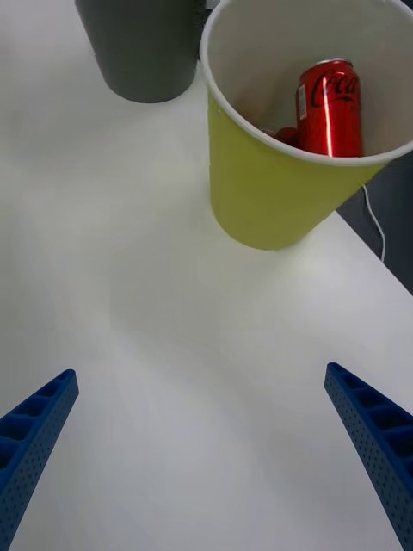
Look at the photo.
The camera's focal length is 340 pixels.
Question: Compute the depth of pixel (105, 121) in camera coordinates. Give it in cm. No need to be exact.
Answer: 53 centimetres.

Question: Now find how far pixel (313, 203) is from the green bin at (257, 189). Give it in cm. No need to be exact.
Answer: 5 centimetres.

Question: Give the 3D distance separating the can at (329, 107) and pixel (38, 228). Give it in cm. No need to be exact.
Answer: 39 centimetres.

